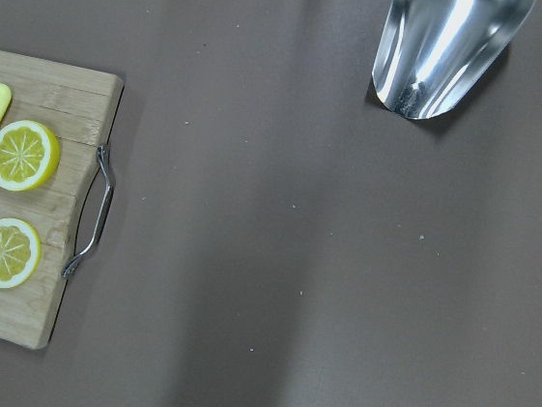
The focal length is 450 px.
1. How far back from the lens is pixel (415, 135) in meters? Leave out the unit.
0.364
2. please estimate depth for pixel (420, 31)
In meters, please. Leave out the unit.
0.347
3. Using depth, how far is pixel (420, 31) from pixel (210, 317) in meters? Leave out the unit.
0.283
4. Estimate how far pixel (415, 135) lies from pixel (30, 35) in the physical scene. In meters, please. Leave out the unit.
0.364
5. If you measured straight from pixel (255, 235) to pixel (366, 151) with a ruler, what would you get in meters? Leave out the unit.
0.115
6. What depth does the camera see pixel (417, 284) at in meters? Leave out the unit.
0.352
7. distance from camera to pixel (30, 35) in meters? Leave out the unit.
0.415
